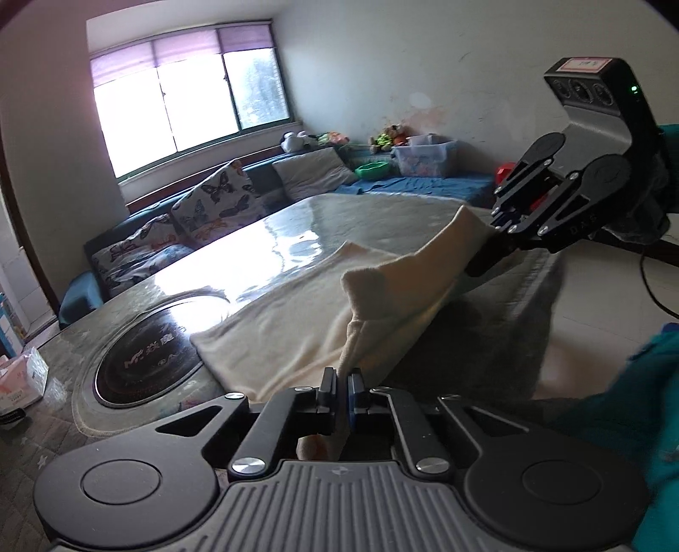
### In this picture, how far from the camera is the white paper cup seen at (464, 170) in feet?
Not in frame.

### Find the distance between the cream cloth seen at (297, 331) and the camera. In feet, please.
1.1 ft.

